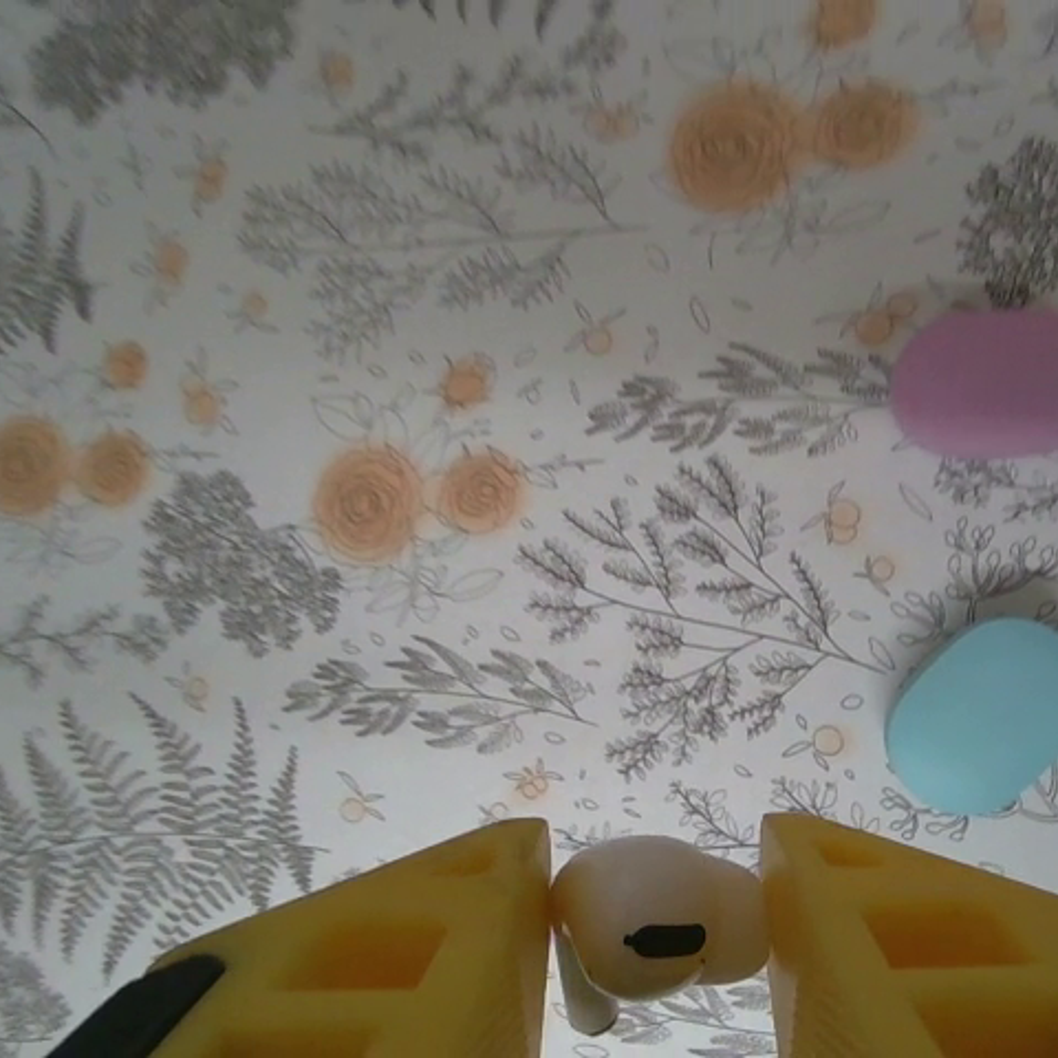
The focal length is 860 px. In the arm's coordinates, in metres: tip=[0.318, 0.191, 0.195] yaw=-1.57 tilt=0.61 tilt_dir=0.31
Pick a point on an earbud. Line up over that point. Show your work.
Earbud: pixel (655, 915)
Going straight down, the gripper lands at: (656, 856)
Gap right in the picture ~ 0.001 m
Gap up in the picture ~ -0.003 m
Picture right, in the arm's axes = (cos(yaw), sin(yaw)) = (cos(-1.57), sin(-1.57)) = (0.001, -1.000)
Picture up, in the arm's axes = (-sin(yaw), cos(yaw)) = (1.000, 0.001)
Move = gap right * picture right + gap up * picture up = 0.001 * (0.001, -1.000) + (-0.003) * (1.000, 0.001) = (-0.003, -0.001) m
New position = tip + move = (0.318, 0.191) + (-0.003, -0.001) = (0.315, 0.190) m
Distance to move = sqrt((-0.003)**2 + (-0.001)**2) = 0.003 m
Lined up before the move (within 0.02 m)? 0.003 < 0.02, so yes
